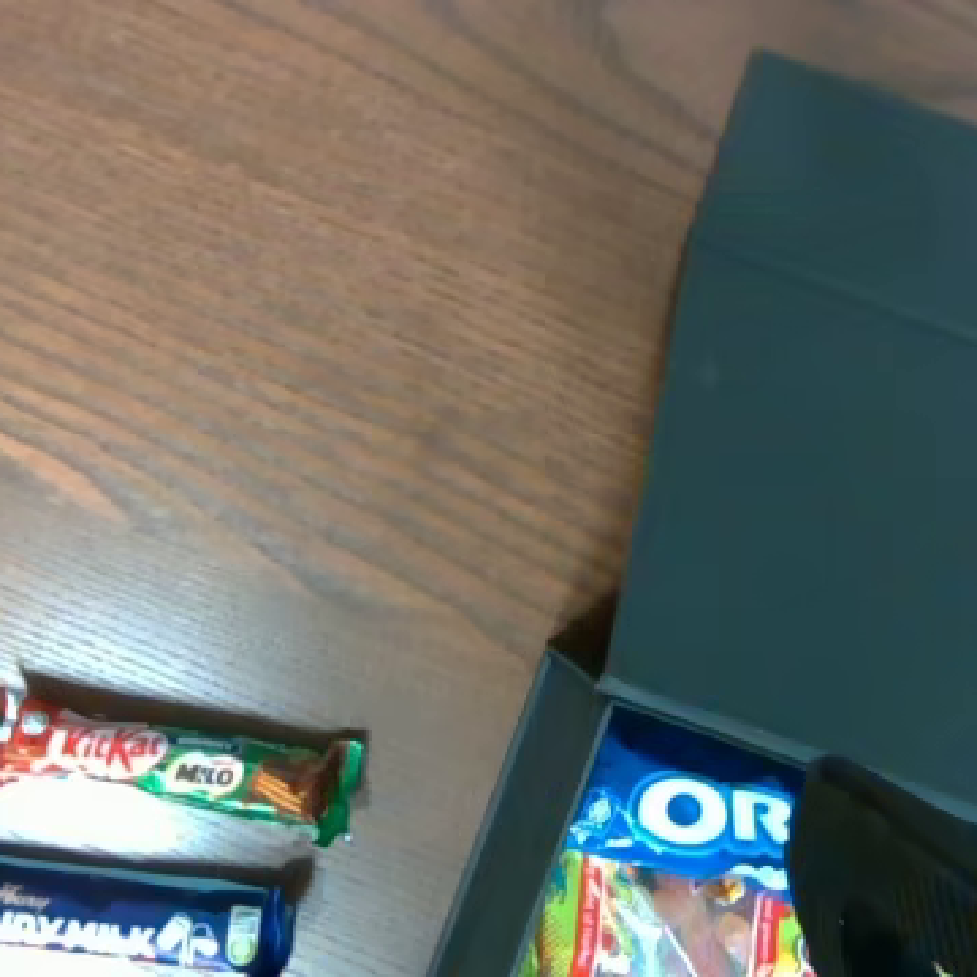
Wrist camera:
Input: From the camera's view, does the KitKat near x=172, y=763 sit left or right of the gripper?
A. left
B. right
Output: A.
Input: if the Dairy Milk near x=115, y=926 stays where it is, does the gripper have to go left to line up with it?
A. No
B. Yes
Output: B.
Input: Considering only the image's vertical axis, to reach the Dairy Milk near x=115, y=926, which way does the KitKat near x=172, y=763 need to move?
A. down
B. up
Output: A.
